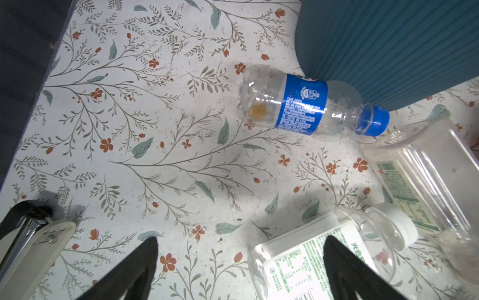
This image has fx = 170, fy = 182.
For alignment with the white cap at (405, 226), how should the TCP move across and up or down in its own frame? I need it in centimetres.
It's 15.4 centimetres right and 4.0 centimetres down.
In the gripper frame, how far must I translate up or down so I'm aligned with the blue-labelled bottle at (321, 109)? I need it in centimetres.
Go 4.7 centimetres up.
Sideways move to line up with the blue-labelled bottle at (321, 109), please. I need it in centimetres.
That's 8.3 centimetres right.
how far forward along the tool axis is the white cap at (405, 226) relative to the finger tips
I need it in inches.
Around 1.8 inches forward.
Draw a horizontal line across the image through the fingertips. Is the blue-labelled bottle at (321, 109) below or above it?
The blue-labelled bottle at (321, 109) appears above the fingertips in the image.
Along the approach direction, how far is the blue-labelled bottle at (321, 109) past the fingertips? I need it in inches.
Approx. 4.0 inches.
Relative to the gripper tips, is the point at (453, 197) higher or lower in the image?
In the image, the point at (453, 197) appears higher than the gripper tips.
